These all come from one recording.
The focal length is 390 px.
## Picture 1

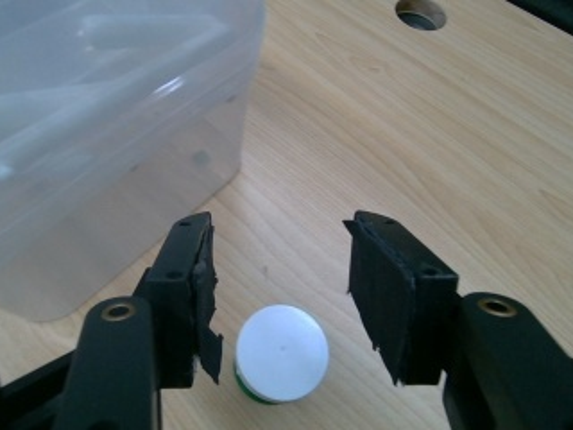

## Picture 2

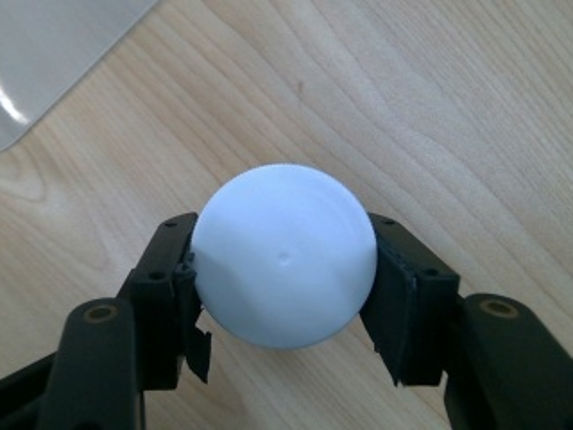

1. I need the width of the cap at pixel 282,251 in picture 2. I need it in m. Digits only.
0.04
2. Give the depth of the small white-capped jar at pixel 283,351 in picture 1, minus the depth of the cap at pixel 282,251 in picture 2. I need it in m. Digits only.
0.08
